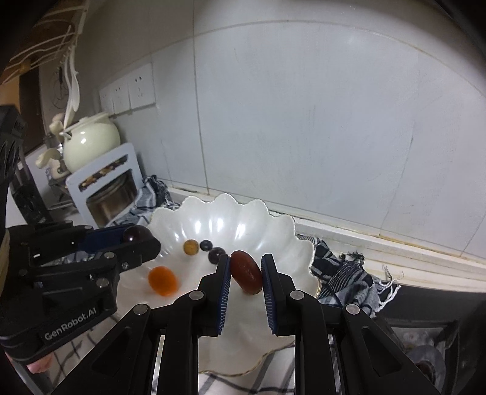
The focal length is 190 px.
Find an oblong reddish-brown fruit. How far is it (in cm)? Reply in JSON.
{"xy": [245, 270], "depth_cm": 11.0}
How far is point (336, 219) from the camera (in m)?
0.29
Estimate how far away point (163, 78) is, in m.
0.26
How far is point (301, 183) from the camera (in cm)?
28.6
